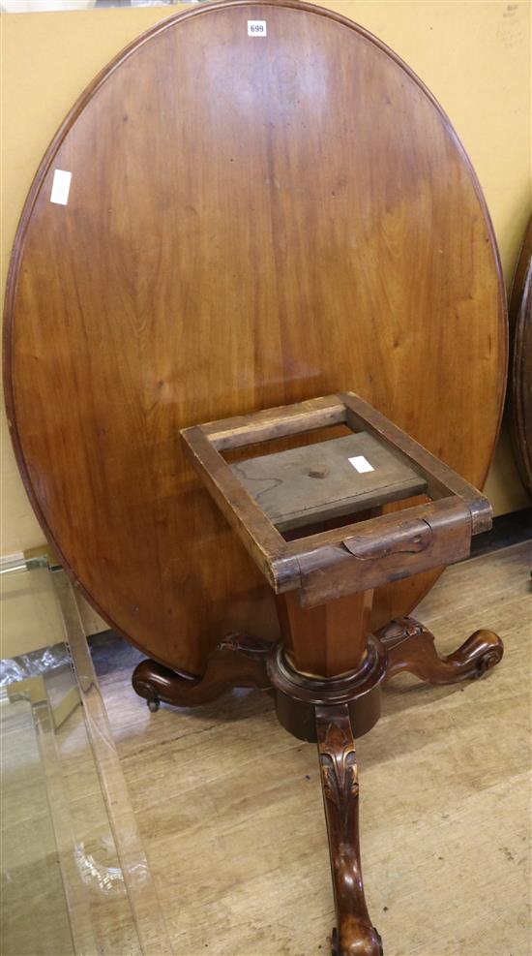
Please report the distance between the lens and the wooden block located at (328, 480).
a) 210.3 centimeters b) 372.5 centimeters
a) 210.3 centimeters
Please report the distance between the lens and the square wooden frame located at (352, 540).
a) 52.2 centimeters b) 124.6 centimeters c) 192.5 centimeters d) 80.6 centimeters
c) 192.5 centimeters
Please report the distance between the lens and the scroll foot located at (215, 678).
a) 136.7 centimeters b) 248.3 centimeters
b) 248.3 centimeters
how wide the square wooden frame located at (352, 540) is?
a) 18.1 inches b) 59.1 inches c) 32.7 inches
a) 18.1 inches
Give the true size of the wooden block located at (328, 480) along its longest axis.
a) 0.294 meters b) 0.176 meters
a) 0.294 meters
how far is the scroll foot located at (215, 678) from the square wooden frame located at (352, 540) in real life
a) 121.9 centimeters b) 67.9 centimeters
b) 67.9 centimeters
